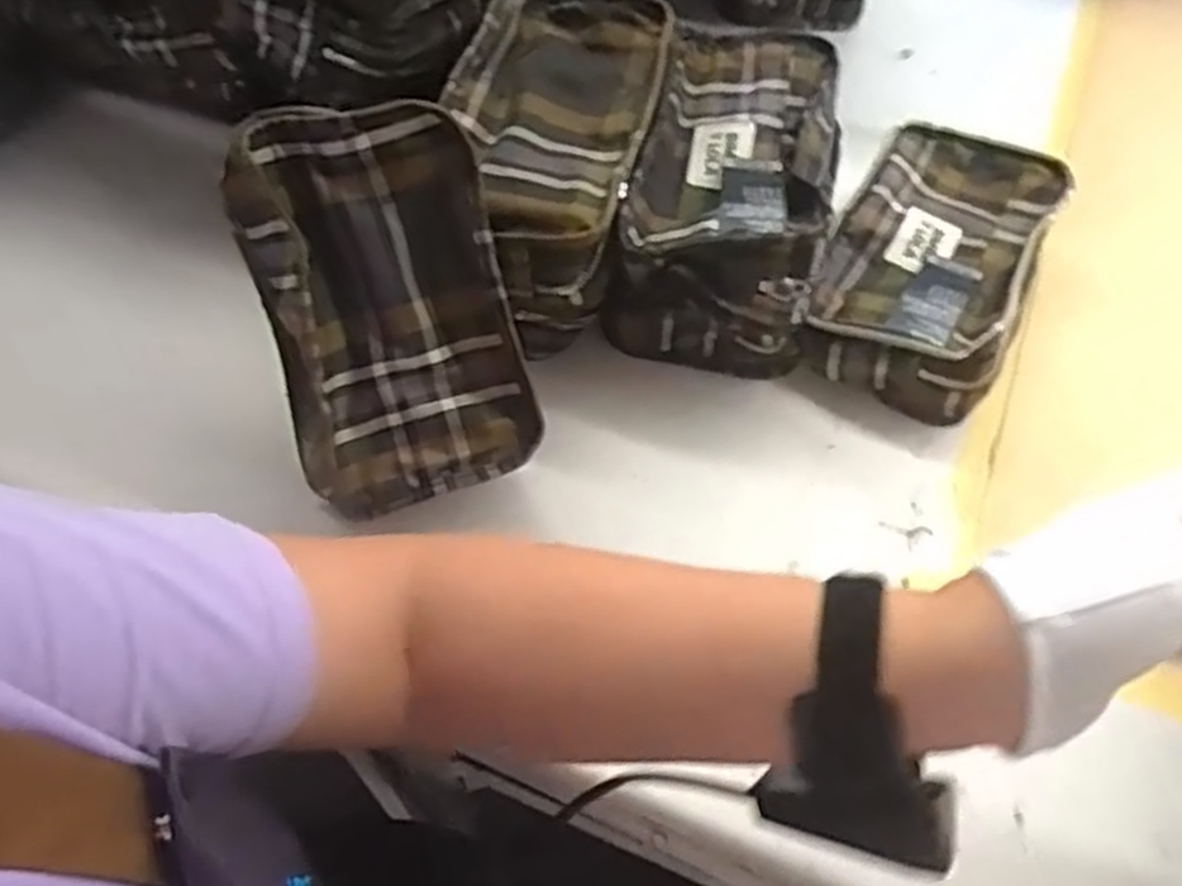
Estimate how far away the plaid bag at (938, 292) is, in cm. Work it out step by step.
Opposite edges: (987, 138), (882, 403)
Real span ≈ 17.8 cm
Apparent span = √((987 − 882)² + (403 − 138)²) = 285 px
Focal length ≈ 940 px
Distance = focal length × real span / apparent span = 940 × 17.8 / 285 = 58.7 cm
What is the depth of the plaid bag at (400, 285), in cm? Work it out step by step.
Opposite edges: (316, 107), (431, 498)
Real span ≈ 20.3 cm
Apparent span = √((431 − 316)² + (498 − 107)²) = 408 px
Distance = focal length × real span / apparent span = 940 × 20.3 / 408 = 46.8 cm
